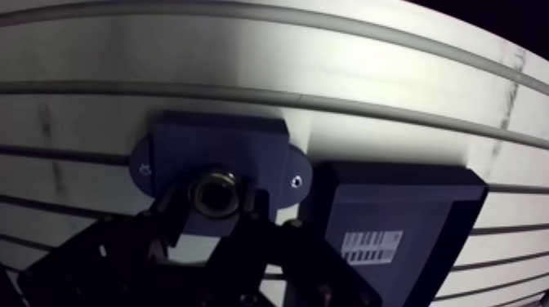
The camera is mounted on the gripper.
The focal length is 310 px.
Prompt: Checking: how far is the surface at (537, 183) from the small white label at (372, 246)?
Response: 19.5 centimetres or so.

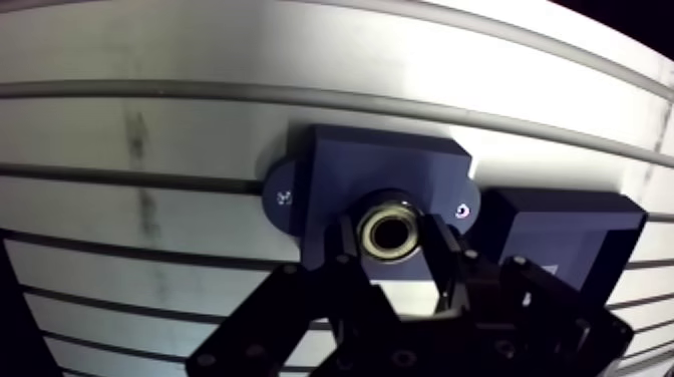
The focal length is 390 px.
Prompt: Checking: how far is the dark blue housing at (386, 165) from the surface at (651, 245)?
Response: 28.4 centimetres or so.

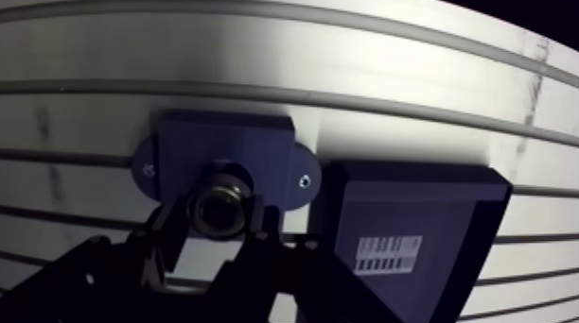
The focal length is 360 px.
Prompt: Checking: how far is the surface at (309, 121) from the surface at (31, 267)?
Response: 26.7 centimetres or so.

